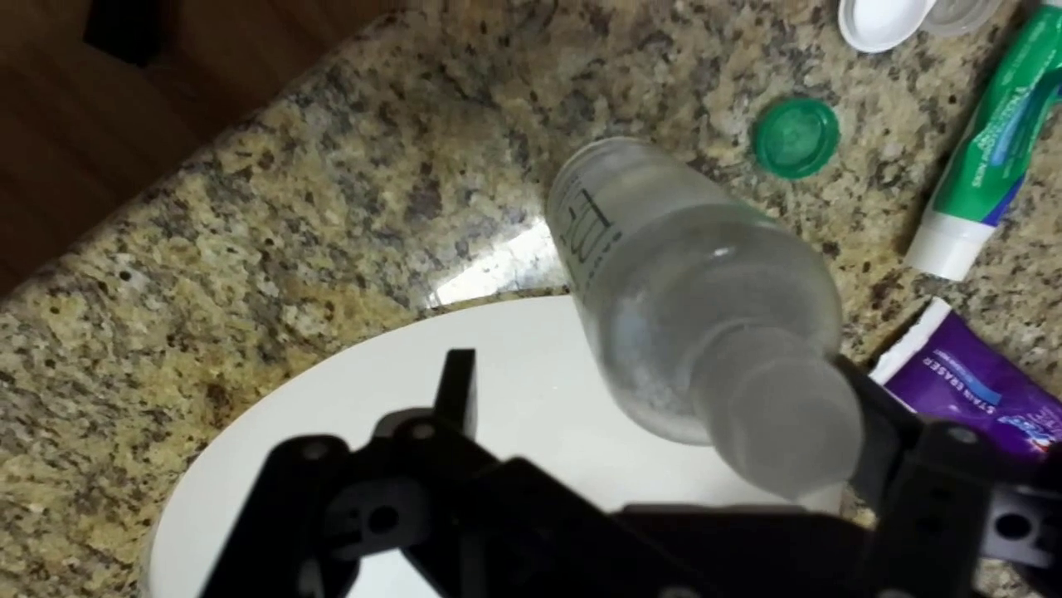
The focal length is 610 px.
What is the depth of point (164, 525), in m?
0.30
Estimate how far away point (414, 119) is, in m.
0.23
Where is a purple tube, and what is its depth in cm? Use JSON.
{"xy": [942, 370], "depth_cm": 27.2}
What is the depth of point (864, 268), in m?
0.27
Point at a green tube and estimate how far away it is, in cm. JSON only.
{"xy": [982, 179], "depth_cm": 23.3}
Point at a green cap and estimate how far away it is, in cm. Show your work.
Position in the image: (798, 131)
Edge pixels: (760, 119), (832, 154)
Size in the image = √((832 - 760)² + (154 - 119)²) = 80 px
Physical size ≈ 3.3 cm
Depth = focal length × physical size / size in the image = 610 × 3.3 / 80 = 25.2 cm
